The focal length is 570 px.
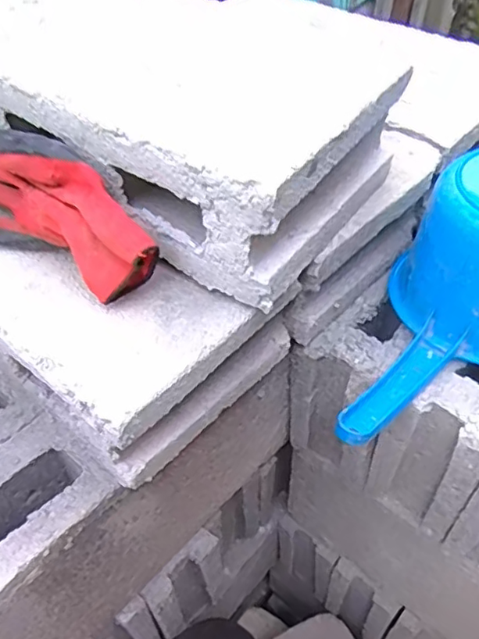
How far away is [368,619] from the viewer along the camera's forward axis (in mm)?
774

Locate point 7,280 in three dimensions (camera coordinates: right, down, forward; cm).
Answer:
(-16.8, -2.7, 41.8)

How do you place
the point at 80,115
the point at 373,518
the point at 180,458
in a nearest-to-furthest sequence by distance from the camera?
the point at 80,115, the point at 180,458, the point at 373,518

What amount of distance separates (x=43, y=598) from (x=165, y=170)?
1.036 feet

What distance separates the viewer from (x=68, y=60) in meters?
0.420

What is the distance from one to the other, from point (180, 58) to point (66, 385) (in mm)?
251

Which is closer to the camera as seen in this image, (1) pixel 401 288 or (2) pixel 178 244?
(2) pixel 178 244

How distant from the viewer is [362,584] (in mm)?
739

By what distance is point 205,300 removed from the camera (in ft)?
1.352

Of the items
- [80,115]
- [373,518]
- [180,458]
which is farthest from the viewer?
[373,518]

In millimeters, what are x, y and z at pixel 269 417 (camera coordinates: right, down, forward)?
(30, 101, 577)

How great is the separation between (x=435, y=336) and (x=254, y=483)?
0.280 meters

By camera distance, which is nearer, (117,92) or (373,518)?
(117,92)

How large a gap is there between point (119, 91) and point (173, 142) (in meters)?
0.064

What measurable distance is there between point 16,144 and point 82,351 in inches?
5.73

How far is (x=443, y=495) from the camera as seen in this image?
0.512 meters

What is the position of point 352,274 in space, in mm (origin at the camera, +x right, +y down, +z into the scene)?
(102, -39, 531)

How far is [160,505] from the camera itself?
0.482 m

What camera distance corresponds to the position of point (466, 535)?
514 millimetres

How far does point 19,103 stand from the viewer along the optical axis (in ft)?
1.371

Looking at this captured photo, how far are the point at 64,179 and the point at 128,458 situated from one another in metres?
0.194

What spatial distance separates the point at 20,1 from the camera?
494mm
